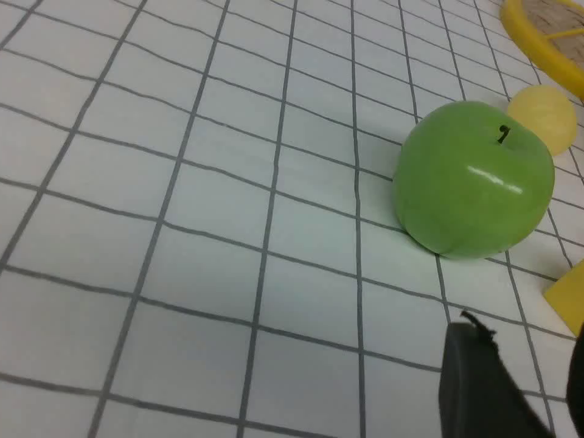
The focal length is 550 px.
[request] Not the pixel distance, the real one: how far is the spot at (501, 232) from the spot at (69, 207) in millimetres? Leave out the unit.
[reply] 195
[request] i need the depth for the spot at (501, 232)
Answer in millimetres. Leave out the unit.
[reply] 261
[request] how far away is the spot at (533, 313) from the camera in this shot
Answer in millimetres. Leave out the unit.
[reply] 292
